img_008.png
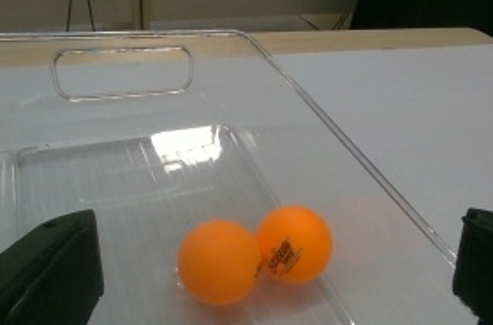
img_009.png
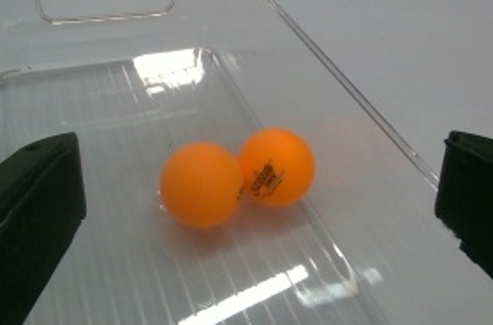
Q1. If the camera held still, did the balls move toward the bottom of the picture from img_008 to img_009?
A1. no

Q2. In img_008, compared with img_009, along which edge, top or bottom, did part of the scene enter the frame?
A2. top

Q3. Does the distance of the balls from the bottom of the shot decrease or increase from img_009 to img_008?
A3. decrease

